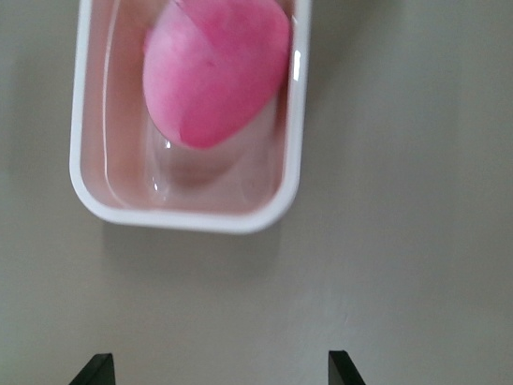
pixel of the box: (85, 178)
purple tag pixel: no purple tag in view
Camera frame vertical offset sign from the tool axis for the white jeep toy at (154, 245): white jeep toy not visible
